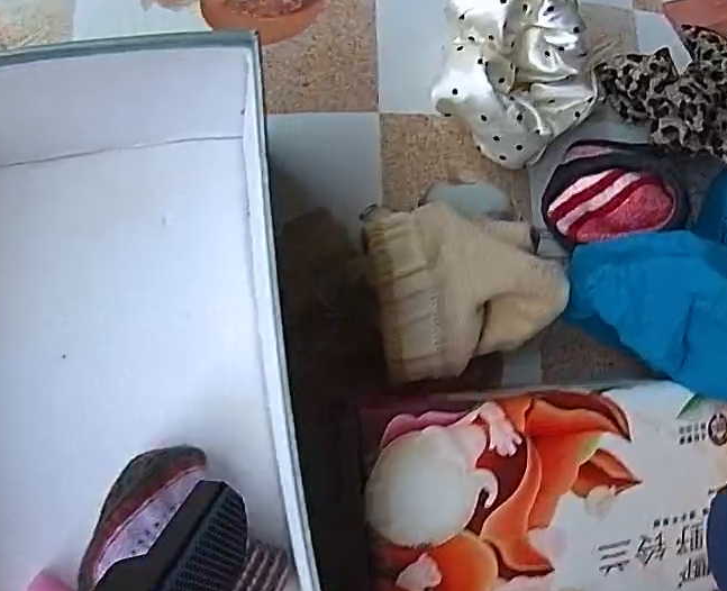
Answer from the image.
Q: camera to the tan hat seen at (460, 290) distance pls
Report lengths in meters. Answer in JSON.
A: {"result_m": 0.238}
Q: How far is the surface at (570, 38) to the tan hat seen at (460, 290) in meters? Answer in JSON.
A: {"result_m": 0.106}
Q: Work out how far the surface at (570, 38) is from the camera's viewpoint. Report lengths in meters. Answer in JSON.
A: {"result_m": 0.243}
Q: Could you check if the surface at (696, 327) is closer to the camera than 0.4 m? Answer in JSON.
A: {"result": true}
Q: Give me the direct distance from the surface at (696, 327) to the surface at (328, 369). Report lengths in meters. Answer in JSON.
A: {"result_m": 0.142}
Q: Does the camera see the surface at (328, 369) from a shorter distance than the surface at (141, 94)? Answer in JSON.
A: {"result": false}
